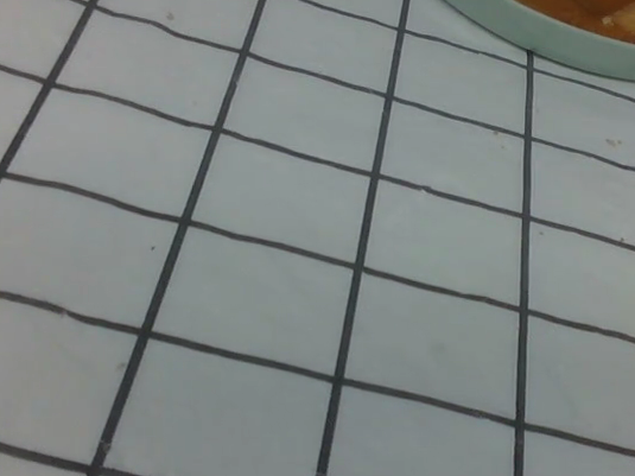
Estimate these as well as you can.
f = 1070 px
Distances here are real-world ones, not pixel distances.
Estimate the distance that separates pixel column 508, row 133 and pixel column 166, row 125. I'd say 4.8 inches.
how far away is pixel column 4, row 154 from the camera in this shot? Around 12.2 inches.
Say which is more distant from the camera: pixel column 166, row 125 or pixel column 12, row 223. Pixel column 166, row 125 is further away.
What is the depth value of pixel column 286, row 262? Roughly 12.1 inches.
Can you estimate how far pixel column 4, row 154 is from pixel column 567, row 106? roughly 7.9 inches
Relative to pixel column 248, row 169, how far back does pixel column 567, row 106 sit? Depth difference is 2.5 inches.
